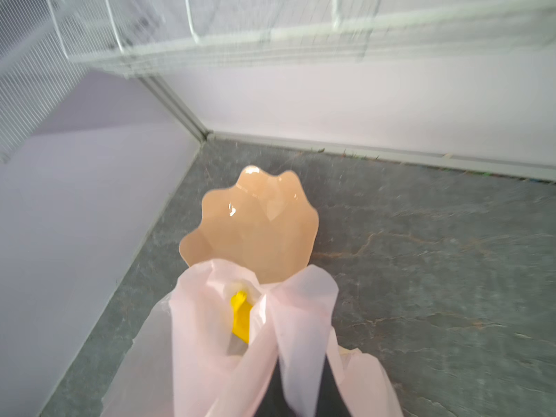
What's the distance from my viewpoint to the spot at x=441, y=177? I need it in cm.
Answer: 35.9 centimetres
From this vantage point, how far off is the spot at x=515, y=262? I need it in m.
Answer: 0.277 metres
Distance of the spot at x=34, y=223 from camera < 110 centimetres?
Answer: Yes
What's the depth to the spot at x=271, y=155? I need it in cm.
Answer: 53.7 centimetres
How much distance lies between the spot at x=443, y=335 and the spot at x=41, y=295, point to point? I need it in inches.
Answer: 28.0 inches
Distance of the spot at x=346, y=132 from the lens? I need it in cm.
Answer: 45.1 centimetres
